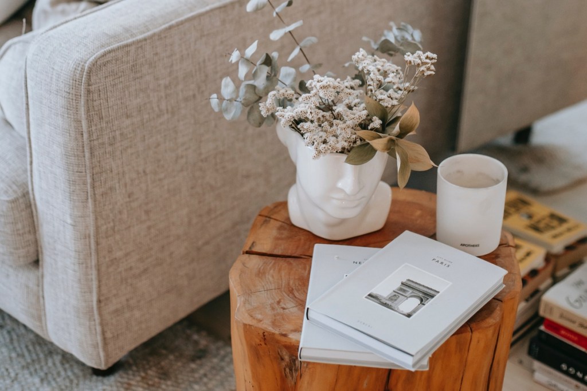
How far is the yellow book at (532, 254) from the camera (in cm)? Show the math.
Edge pixels: (523, 239), (523, 277)
True size ≈ 7.0 cm
Size in the image = 277 - 239 = 38 px
Focal length ≈ 1250 px
Distance from the camera = focal length * true size / size in the image = 1250 * 7.0 / 38 = 230.3 cm
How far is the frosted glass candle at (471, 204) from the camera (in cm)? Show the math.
Edge pixels: (472, 153), (473, 255)
True size ≈ 15.4 cm
Size in the image = sqrt((473 - 472)^2 + (255 - 153)^2) = 102 px
Distance from the camera = focal length * true size / size in the image = 1250 * 15.4 / 102 = 188.7 cm
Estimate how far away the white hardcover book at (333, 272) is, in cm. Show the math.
Edge pixels: (351, 245), (351, 365)
True size ≈ 16.5 cm
Size in the image = 365 - 245 = 120 px
Distance from the camera = focal length * true size / size in the image = 1250 * 16.5 / 120 = 171.9 cm
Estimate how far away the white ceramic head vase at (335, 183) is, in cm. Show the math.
Edge pixels: (277, 123), (384, 225)
True size ≈ 22.1 cm
Size in the image = sqrt((384 - 277)^2 + (225 - 123)^2) = 148 px
Distance from the camera = focal length * true size / size in the image = 1250 * 22.1 / 148 = 186.7 cm
